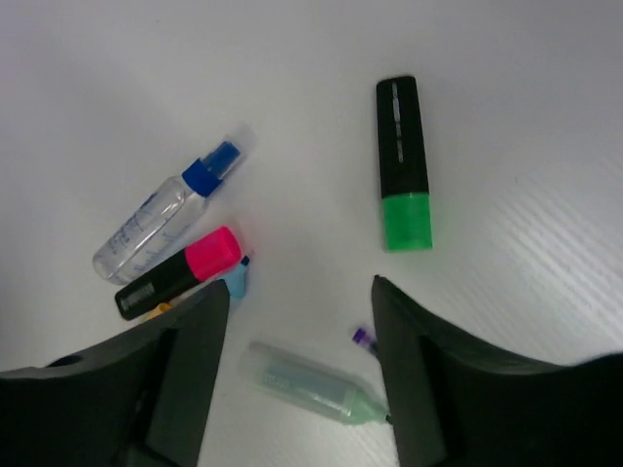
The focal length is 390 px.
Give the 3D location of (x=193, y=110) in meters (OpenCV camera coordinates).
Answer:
(-0.086, -0.090, 0.275)

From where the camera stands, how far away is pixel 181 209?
0.834 ft

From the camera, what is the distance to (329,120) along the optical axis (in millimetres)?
246

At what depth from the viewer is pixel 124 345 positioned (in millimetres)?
83

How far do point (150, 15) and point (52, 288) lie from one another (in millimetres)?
229

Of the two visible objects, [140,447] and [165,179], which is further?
[165,179]

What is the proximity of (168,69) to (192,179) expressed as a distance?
0.10 m

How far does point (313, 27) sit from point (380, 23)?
0.142 feet

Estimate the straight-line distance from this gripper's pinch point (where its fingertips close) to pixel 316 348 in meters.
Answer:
0.11

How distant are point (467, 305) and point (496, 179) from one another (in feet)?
0.24

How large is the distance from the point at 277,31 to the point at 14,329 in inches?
12.62

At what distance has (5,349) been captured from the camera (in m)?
0.32

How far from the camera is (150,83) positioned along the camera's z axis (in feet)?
0.94

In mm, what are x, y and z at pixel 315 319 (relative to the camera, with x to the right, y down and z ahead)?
(2, 53, 245)

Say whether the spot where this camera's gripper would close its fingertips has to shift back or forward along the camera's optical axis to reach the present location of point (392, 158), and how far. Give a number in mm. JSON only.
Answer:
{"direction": "forward", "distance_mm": 71}

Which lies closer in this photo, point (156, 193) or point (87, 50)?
point (156, 193)

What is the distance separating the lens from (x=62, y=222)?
0.31 meters

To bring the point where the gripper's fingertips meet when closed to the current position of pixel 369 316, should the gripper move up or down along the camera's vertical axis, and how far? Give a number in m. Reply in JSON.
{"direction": "down", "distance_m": 0.030}

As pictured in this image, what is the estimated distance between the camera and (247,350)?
0.841ft

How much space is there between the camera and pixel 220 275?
0.846 feet

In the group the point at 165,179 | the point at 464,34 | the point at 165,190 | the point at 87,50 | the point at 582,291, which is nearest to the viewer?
the point at 582,291

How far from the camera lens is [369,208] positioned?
0.24 metres

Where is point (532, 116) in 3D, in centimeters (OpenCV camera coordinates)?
(12.3, -6.7, 21.3)

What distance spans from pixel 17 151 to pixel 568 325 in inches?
16.75

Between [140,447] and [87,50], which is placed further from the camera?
[87,50]

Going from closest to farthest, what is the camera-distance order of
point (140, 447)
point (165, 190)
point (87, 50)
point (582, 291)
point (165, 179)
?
point (140, 447) → point (582, 291) → point (165, 190) → point (165, 179) → point (87, 50)

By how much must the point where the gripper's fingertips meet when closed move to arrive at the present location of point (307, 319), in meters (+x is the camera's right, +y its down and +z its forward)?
(0.001, 0.034, 0.098)
